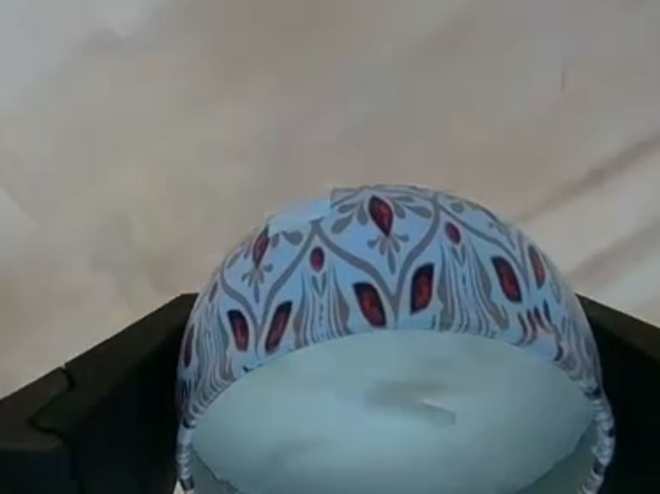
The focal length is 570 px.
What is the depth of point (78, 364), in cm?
7.5
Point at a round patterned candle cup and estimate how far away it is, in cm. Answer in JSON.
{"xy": [390, 397], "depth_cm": 8.6}
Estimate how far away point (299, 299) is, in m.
0.070
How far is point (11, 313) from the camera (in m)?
0.315
